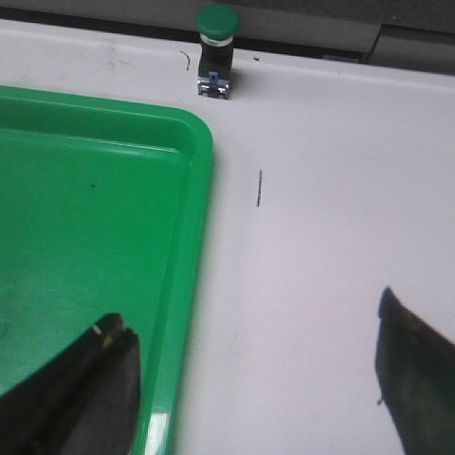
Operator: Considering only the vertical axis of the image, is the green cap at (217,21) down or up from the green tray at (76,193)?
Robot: up
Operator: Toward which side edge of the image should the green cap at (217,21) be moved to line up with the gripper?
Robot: right
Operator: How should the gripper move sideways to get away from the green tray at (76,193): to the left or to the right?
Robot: right
